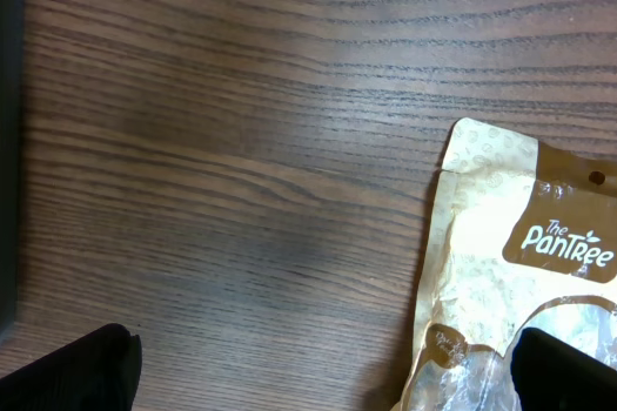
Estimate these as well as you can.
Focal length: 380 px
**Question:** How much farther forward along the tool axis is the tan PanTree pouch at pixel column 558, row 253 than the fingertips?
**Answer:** 9.6cm.

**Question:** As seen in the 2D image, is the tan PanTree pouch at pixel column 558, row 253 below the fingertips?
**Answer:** No.

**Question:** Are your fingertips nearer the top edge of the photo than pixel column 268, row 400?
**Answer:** Yes.

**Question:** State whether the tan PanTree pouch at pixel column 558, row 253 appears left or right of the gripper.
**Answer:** Right.

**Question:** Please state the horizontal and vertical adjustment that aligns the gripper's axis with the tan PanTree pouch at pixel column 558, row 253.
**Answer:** Right by 12.6cm / down by 3.3cm.

